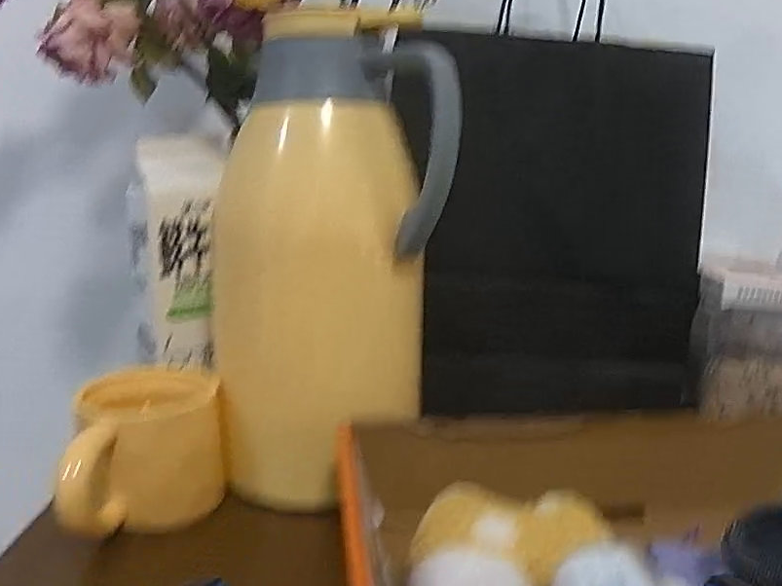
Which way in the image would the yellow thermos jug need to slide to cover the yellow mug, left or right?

Left

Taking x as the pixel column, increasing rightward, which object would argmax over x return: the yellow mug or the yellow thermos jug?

The yellow thermos jug

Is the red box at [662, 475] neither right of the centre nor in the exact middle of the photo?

No

